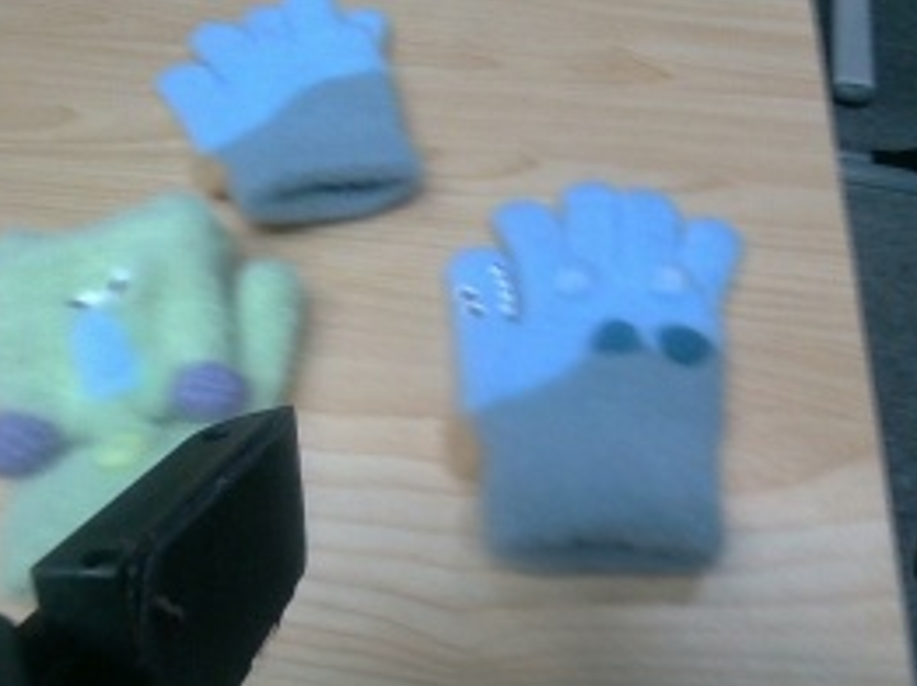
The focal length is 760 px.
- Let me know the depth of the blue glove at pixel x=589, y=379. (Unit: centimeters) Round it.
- 20 cm from the camera.
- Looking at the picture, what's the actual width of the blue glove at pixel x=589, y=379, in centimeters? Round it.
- roughly 7 cm
